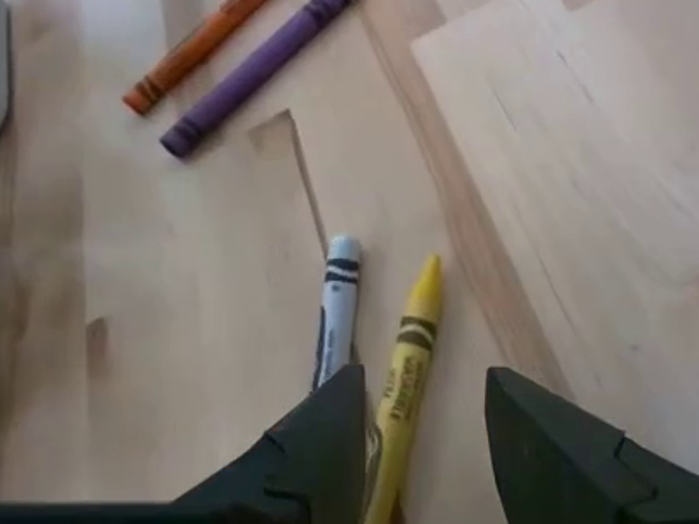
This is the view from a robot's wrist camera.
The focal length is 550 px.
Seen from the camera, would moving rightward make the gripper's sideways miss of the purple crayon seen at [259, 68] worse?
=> yes
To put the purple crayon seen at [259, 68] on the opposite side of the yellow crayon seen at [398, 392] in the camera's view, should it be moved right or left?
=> right
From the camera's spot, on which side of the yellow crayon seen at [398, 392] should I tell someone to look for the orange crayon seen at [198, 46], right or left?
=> left
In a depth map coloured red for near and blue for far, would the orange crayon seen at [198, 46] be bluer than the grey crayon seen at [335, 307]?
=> yes
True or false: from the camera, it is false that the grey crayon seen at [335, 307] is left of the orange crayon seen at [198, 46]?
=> true
